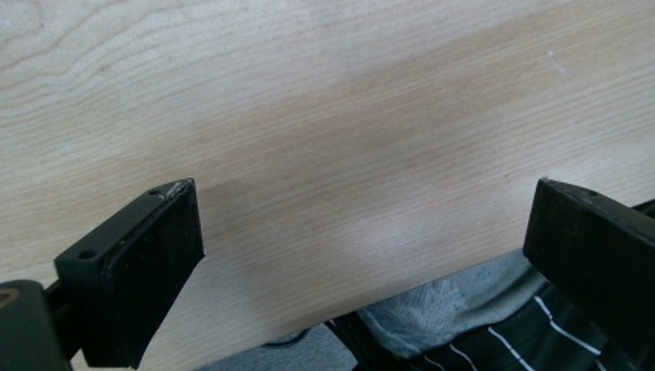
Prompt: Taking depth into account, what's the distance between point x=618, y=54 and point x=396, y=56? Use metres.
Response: 0.079 meters.

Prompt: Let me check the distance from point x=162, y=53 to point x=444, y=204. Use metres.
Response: 0.106 meters.

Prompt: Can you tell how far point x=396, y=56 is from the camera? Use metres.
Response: 0.109 meters.

